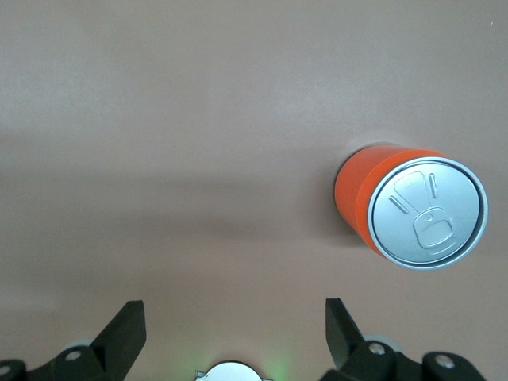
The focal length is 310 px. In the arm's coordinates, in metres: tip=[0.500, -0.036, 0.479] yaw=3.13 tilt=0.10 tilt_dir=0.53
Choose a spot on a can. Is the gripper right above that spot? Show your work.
Can: at (415, 204)
Where the gripper would land: (268, 181)
Gap right in the image ≈ 0.211 m
Gap up in the image ≈ -0.006 m
Image right, in the arm's axes = (cos(yaw), sin(yaw)) = (cos(3.13), sin(3.13)) = (-1.000, 0.012)
Image up, in the arm's axes = (-sin(yaw), cos(yaw)) = (-0.012, -1.000)
Move = gap right * image right + gap up * image up = 0.211 * (-1.000, 0.012) + (-0.006) * (-0.012, -1.000) = (-0.211, 0.009) m
Goal = tip + move = (0.500, -0.036) + (-0.211, 0.009) = (0.289, -0.027) m
Length of the move = sqrt((-0.211)^2 + 0.009^2) = 0.211 m
Lined up (within 0.02 m)? 0.211 >= 0.02, so no
